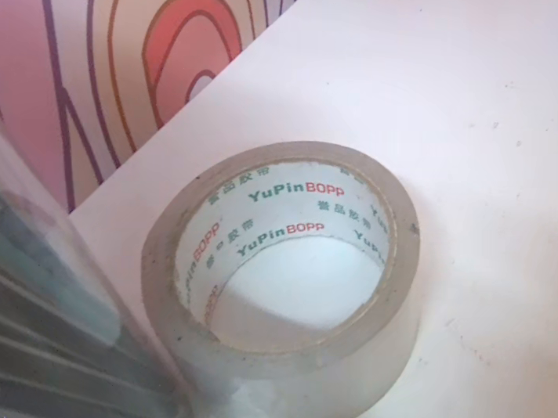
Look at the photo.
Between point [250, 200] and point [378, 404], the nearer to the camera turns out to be point [378, 404].
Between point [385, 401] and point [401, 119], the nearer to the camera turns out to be point [385, 401].
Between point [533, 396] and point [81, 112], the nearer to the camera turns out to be point [533, 396].
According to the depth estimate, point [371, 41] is 34.4 cm from the camera.
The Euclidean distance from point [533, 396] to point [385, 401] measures 5.5 cm.
